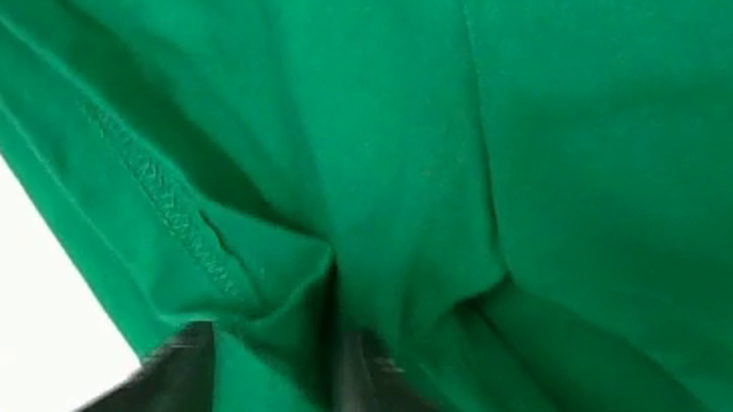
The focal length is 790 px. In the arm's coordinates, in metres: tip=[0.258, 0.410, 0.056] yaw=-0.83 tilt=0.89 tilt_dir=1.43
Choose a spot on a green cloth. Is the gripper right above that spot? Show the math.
Green cloth: pixel (566, 59)
Where the gripper would land: (346, 320)
Gap right in the image ≈ 0.041 m
Gap up in the image ≈ 0.053 m
Image right, in the arm's axes = (cos(yaw), sin(yaw)) = (cos(-0.83), sin(-0.83)) = (0.675, -0.738)
Image up, in the arm's axes = (-sin(yaw), cos(yaw)) = (0.738, 0.675)
Move = gap right · image right + gap up · image up = 0.041 · (0.675, -0.738) + 0.053 · (0.738, 0.675) = (0.067, 0.006) m
Goal = tip + move = (0.258, 0.410) + (0.067, 0.006) = (0.325, 0.416) m
Length of the move = √(0.067² + 0.006²) = 0.067 m
Lined up (within 0.02 m)? 0.067 ≥ 0.02, so no
